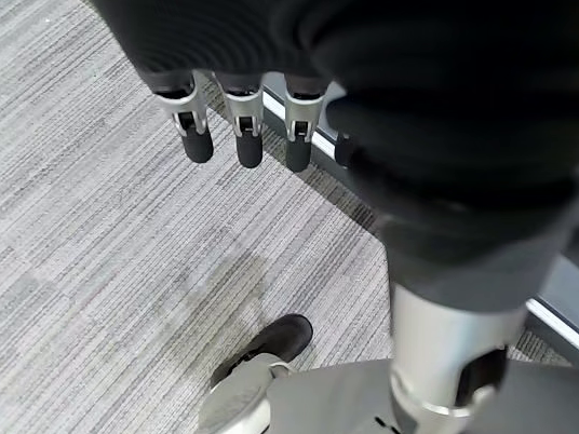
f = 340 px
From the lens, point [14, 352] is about 528mm away.
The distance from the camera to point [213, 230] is 605mm.
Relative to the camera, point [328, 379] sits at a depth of 221mm.
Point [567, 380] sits 128mm from the camera.
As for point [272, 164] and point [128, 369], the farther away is point [272, 164].
